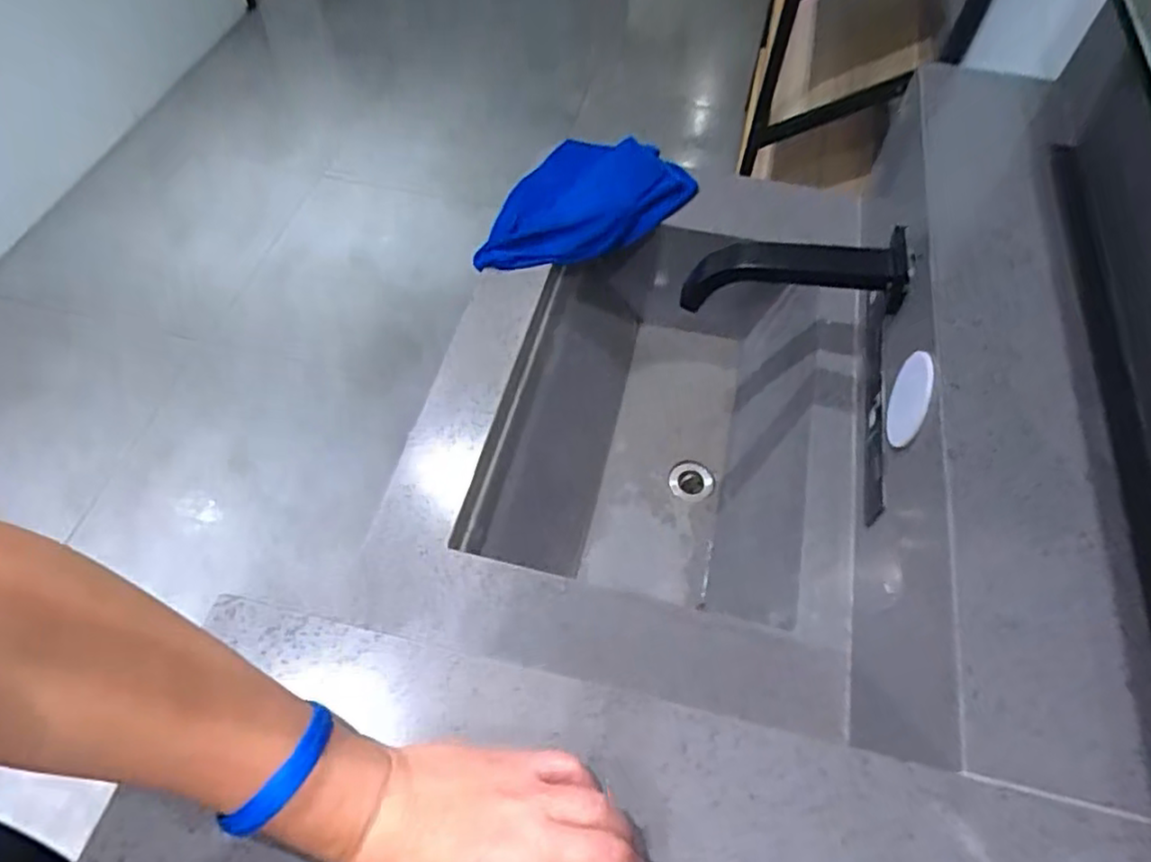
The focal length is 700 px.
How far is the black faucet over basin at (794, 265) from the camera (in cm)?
71.0
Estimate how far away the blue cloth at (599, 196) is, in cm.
94.8
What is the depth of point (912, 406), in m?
0.576
